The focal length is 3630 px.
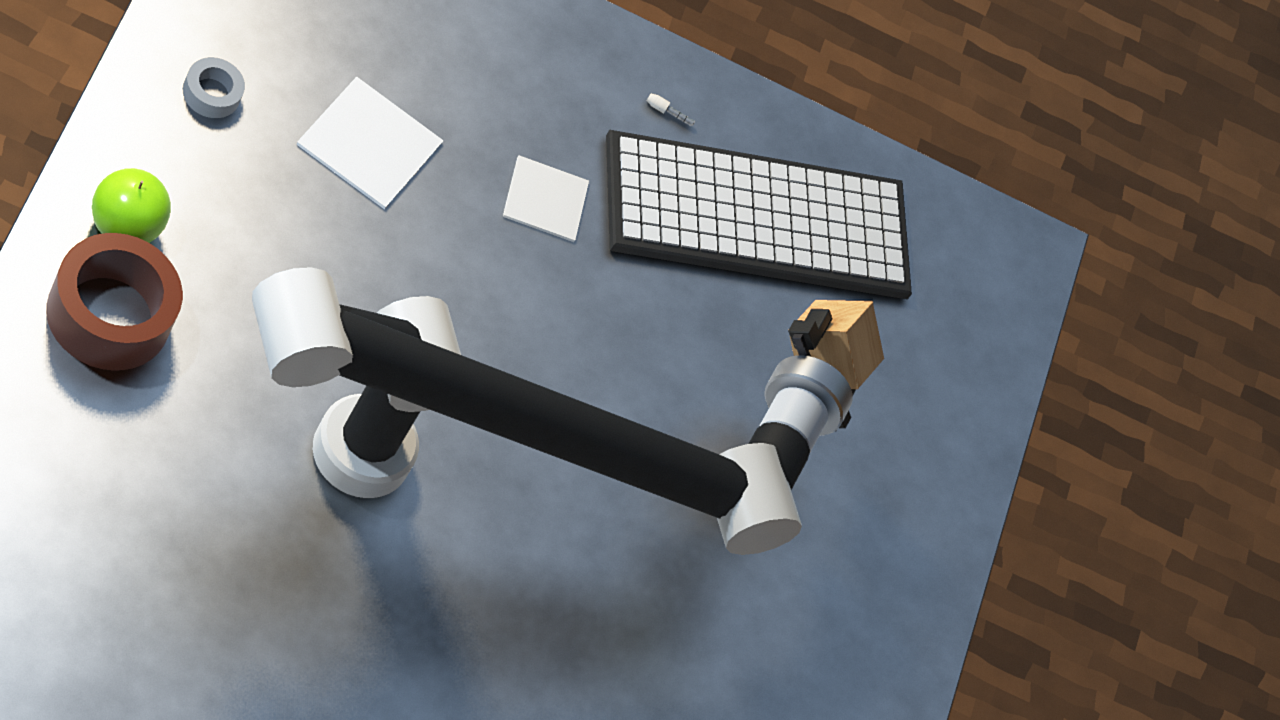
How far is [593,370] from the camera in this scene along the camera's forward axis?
3.301m

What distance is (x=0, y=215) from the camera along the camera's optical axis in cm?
412.5

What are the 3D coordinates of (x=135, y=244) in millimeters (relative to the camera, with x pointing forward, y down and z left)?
(3144, -100, 437)

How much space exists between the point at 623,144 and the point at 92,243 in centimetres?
55.1

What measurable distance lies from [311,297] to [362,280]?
1.174 ft

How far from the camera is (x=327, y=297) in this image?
2917 millimetres

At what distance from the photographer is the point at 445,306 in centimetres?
303.6

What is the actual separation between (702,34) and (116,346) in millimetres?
1654

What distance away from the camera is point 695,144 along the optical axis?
11.338ft

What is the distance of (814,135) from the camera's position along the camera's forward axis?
3.528 m

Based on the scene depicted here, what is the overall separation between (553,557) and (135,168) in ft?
1.640

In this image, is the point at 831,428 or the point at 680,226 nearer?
the point at 831,428

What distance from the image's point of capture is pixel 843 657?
10.621ft

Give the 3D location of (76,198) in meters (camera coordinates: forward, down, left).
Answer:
(3.205, -0.143, 0.498)

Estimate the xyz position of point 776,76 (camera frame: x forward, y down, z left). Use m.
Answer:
(4.619, -0.361, -0.174)

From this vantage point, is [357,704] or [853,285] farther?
[853,285]

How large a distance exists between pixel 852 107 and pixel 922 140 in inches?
3.94

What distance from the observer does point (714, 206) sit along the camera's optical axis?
3420mm

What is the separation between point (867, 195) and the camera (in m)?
3.494

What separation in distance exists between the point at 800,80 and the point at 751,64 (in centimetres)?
6.7
